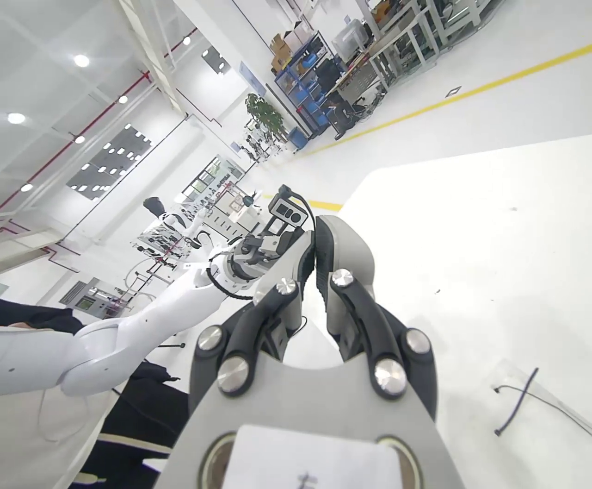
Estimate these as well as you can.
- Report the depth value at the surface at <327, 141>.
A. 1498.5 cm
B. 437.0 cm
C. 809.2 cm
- B.
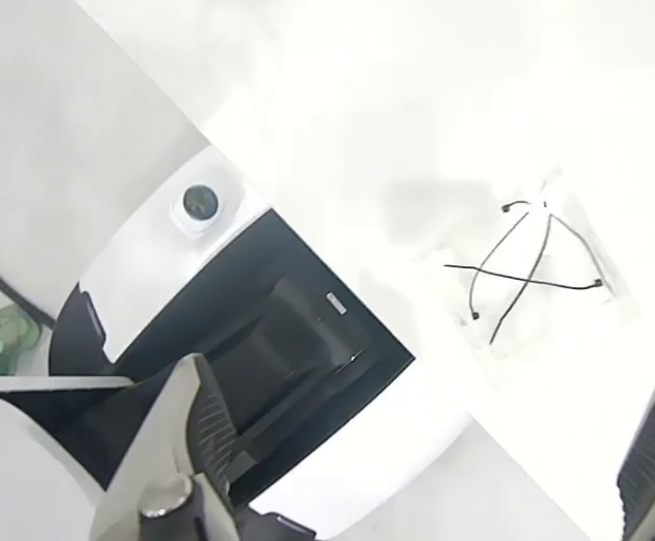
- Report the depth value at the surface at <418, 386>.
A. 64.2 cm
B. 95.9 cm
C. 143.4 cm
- A.
